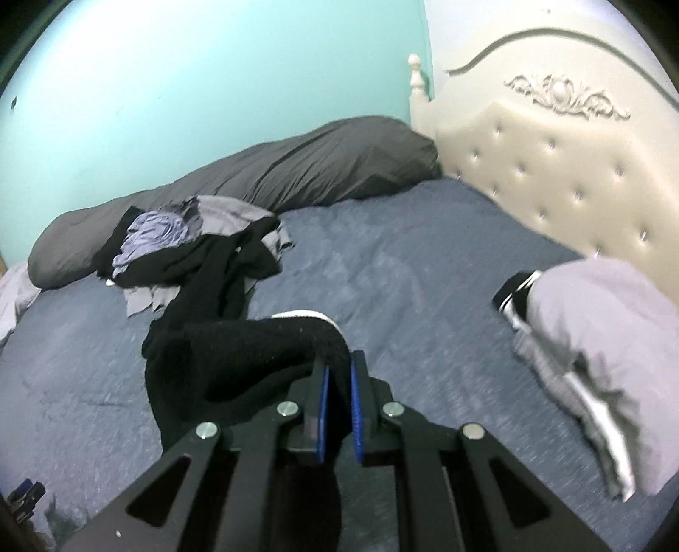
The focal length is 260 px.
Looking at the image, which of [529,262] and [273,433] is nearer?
[273,433]

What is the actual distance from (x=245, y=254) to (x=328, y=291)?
20.1cm

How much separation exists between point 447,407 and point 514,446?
102 millimetres

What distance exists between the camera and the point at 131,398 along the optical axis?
11.72 inches

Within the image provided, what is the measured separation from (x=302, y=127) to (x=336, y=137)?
23.8 cm

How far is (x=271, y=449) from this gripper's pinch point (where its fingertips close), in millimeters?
75

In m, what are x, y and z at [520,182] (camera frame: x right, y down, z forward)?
(0.508, -0.303, 0.551)

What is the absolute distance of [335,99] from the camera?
33.71 inches

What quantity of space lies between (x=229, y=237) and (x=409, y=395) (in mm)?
497

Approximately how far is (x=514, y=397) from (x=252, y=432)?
12.94 inches

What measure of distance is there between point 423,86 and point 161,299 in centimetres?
125.2

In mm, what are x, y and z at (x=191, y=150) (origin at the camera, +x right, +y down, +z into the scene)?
(-599, -572, 824)

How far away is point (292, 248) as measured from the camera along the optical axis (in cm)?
62.1

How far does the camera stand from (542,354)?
0.255 meters

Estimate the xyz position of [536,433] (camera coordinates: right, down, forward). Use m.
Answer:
(0.234, 0.168, 0.205)

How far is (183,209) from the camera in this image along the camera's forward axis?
657 millimetres

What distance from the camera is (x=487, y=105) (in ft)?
1.782

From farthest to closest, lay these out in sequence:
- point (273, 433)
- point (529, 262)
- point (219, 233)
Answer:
point (219, 233) → point (529, 262) → point (273, 433)

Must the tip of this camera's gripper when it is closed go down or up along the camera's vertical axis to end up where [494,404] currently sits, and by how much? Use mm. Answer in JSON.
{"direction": "down", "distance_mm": 104}

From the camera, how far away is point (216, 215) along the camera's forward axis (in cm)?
70.1

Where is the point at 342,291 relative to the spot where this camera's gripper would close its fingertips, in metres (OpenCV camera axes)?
(0.007, -0.036, 0.344)

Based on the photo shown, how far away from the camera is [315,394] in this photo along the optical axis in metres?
0.082

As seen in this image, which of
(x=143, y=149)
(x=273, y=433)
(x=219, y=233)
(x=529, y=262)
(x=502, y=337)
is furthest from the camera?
(x=143, y=149)

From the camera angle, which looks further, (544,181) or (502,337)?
(544,181)

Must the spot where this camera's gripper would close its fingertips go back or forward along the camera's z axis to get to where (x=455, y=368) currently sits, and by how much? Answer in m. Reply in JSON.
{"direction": "forward", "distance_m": 0.186}

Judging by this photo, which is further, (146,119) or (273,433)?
(146,119)

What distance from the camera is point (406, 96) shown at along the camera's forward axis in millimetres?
891
